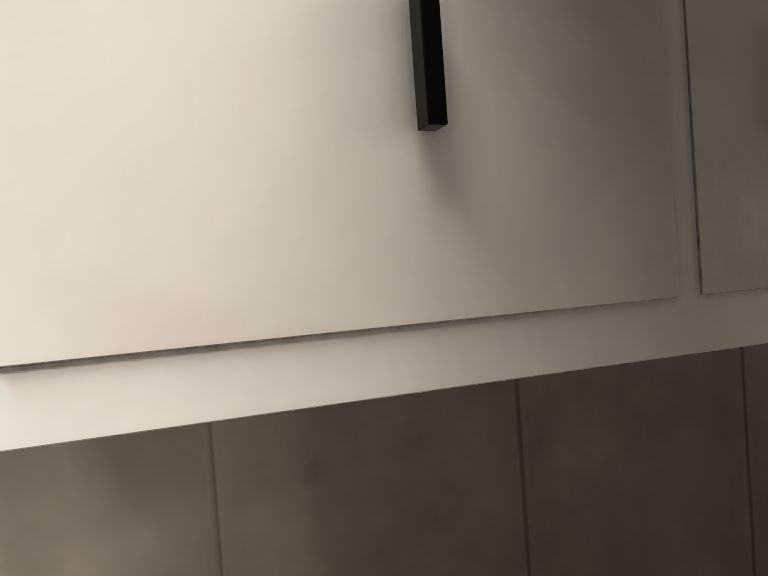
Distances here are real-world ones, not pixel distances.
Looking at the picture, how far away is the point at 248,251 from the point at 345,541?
27.64 inches

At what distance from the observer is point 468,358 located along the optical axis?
0.75 m

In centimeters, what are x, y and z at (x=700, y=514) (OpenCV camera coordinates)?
(71.7, 51.3, 141.5)

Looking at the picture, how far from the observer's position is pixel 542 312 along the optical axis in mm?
781

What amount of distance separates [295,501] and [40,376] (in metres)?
0.62

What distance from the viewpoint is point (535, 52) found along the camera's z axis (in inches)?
30.42

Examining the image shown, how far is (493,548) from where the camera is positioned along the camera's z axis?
1243 mm

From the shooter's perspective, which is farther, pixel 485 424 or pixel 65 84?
pixel 485 424

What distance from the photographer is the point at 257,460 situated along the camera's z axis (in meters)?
1.09

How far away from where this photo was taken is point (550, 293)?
0.78m

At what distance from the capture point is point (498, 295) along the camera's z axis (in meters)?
0.76

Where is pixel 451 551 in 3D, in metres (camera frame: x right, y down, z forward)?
(0.131, 0.512, 1.214)

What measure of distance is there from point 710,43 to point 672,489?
96.5cm

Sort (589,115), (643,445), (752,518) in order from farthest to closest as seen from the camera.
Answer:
1. (752,518)
2. (643,445)
3. (589,115)

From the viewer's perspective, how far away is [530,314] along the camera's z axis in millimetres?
776

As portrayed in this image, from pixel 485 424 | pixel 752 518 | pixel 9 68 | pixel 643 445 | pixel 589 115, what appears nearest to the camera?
pixel 9 68

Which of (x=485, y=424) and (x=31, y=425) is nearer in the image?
(x=31, y=425)

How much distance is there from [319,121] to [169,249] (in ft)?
0.69

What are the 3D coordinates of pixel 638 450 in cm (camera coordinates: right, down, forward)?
(55.4, 35.4, 135.9)

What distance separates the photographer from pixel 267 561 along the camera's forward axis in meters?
1.10

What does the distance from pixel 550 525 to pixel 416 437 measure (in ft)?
1.18

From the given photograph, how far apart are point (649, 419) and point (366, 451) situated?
650 mm

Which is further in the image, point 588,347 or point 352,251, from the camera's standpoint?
point 588,347
